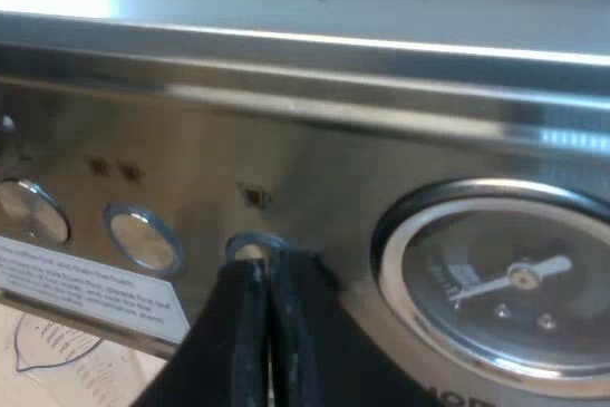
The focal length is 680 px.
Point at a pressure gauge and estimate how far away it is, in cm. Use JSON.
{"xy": [492, 268], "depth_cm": 10.8}
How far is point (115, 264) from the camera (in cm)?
15.3
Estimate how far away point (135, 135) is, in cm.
12.1
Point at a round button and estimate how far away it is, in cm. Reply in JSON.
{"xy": [31, 206], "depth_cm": 15.3}
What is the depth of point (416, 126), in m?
0.092
